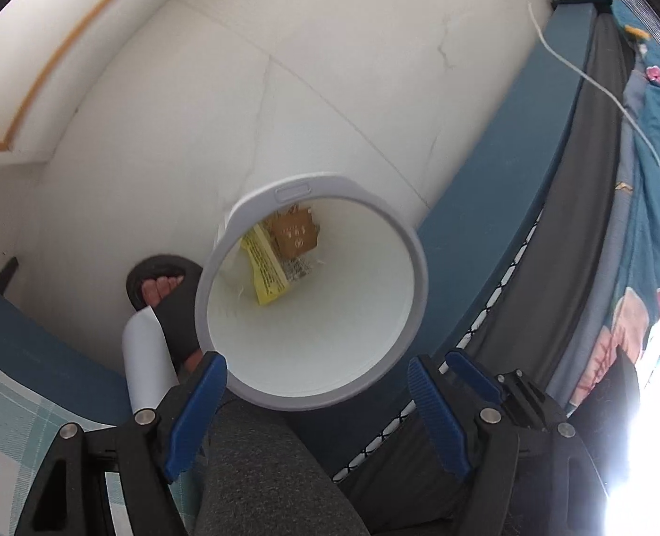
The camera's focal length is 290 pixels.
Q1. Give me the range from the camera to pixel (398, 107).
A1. 441 millimetres

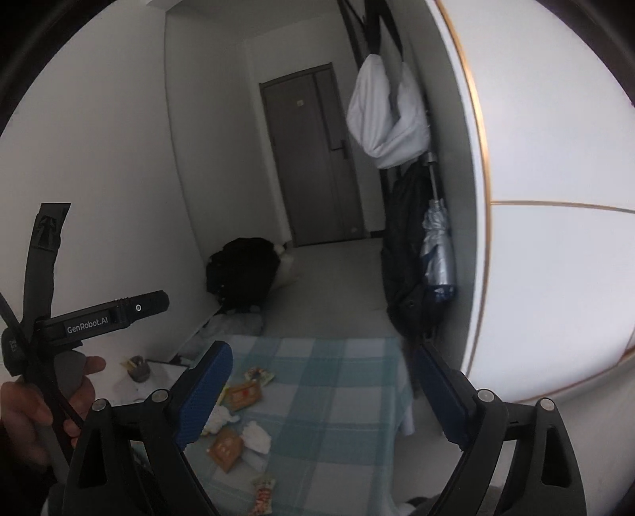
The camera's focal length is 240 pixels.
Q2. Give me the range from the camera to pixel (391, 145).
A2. 451 millimetres

